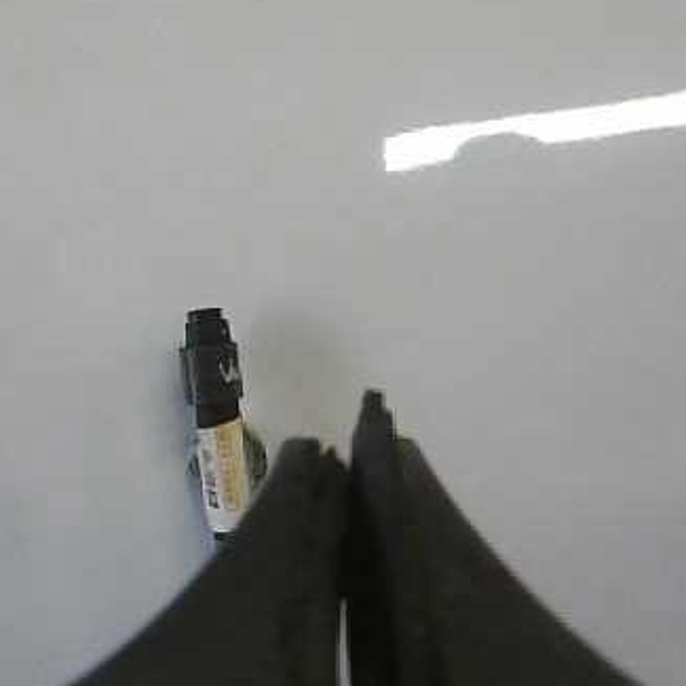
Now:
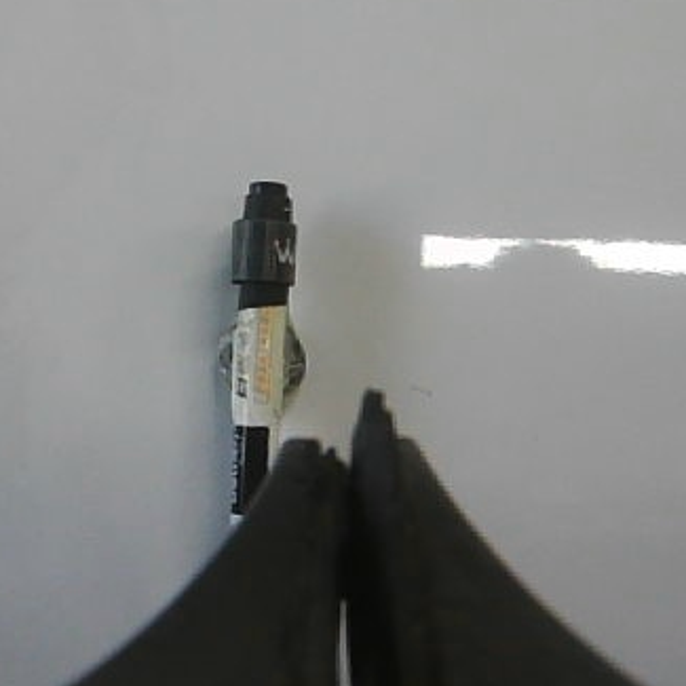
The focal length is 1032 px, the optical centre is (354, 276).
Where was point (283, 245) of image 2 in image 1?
[227, 366]
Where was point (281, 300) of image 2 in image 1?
[234, 414]
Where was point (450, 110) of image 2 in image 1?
[360, 203]
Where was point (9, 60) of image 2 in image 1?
out of view
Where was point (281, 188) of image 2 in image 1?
[216, 313]
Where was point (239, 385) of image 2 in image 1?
[210, 496]
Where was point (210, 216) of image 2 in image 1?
[158, 336]
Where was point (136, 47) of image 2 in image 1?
[60, 192]
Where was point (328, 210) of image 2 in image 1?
[263, 313]
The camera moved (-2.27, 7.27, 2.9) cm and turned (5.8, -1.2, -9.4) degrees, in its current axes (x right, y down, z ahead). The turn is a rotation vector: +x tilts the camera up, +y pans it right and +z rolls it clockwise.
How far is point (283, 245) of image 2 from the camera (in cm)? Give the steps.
In image 1: (227, 366)
Lens distortion: small
Corrected for the turn = (227, 366) rotated by (-5.8, 1.2, 9.4) degrees = (226, 451)
Shift in y = 451 - 245 = 206 px
Pixels from centre = 451 - 276 = 175 px
Depth = (focal length · move down - pixels from centre · move ahead) / shift = (1032 · 7.27 - 175 · 2.9) / 206 = (7502.64 - 507.5) / 206 = 6995.14 / 206 = 34.0 cm
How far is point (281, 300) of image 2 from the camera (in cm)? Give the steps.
In image 1: (234, 414)
Lens distortion: small
Corrected for the turn = (234, 414) rotated by (-5.8, 1.2, 9.4) degrees = (224, 501)
Shift in y = 501 - 300 = 201 px
Pixels from centre = 501 - 276 = 225 px
Depth = (focal length · move down - pixels from centre · move ahead) / shift = (1032 · 7.27 - 225 · 2.9) / 201 = (7502.64 - 652.5) / 201 = 6850.14 / 201 = 34.1 cm
